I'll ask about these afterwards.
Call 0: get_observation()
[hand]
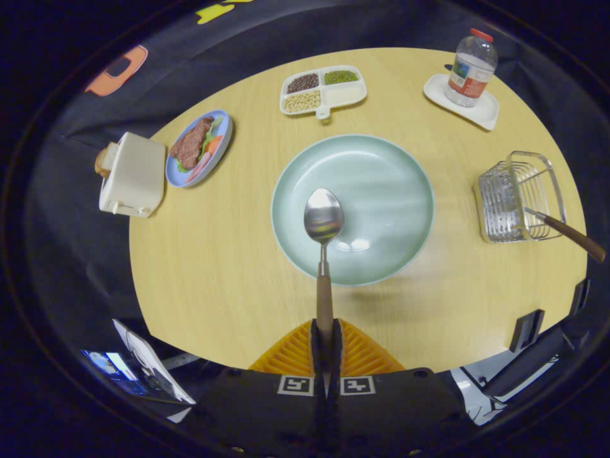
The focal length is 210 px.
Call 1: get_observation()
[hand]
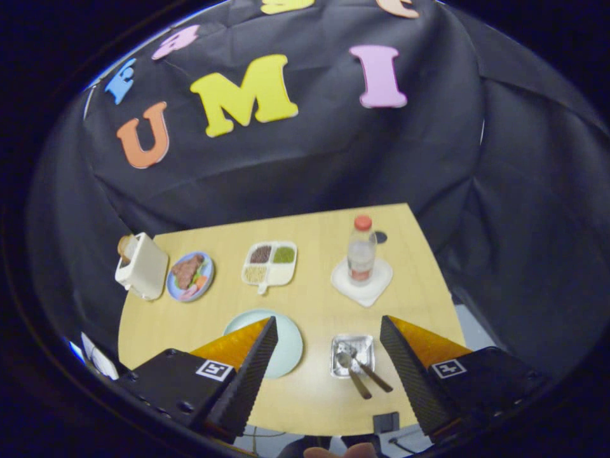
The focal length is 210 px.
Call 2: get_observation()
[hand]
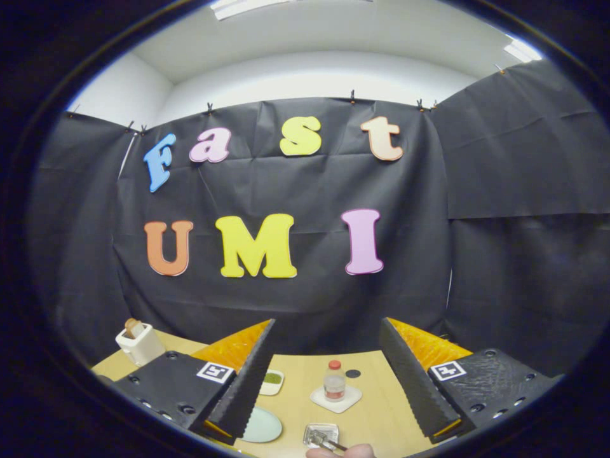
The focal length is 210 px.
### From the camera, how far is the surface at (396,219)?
About 0.801 m.

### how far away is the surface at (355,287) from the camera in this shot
About 0.797 m.

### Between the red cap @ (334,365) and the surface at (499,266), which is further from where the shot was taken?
The surface at (499,266).

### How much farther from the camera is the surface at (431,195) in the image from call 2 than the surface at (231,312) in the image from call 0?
0.486 m.

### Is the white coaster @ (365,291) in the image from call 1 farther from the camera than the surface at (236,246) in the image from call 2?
No.

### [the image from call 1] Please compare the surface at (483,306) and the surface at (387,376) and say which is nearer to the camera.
The surface at (387,376).

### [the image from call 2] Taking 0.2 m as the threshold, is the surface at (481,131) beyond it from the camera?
Yes.

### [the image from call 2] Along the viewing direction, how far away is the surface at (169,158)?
About 0.817 m.

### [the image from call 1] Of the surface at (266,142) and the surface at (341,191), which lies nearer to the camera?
The surface at (266,142).

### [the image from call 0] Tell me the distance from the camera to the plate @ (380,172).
About 0.246 m.

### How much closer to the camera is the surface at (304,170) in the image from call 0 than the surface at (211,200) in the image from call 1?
0.509 m.

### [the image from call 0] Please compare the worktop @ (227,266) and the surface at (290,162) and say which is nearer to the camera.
The surface at (290,162).

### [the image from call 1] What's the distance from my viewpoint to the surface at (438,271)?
About 0.439 m.

